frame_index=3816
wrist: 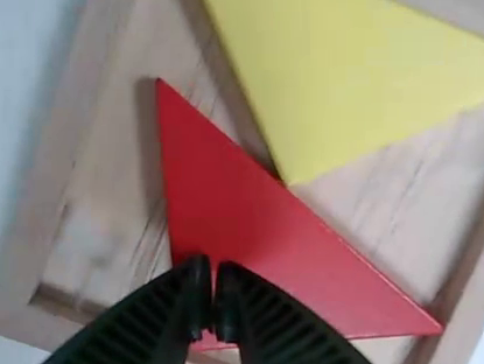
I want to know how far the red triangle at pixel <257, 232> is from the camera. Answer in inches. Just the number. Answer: 5.8
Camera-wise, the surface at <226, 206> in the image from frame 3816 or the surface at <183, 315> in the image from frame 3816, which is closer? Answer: surface at <183, 315> in the image from frame 3816
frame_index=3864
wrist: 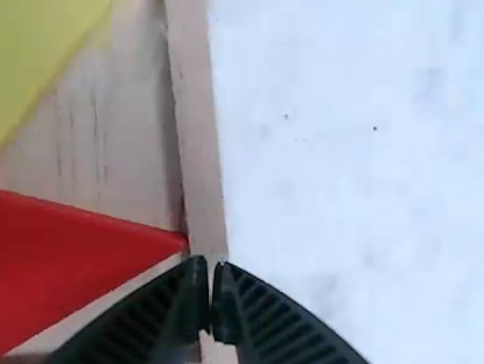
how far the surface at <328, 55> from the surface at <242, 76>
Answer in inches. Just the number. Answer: 1.0
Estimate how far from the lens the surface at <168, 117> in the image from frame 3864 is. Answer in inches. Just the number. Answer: 5.6
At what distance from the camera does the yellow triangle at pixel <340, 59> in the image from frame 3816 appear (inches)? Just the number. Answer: 5.7
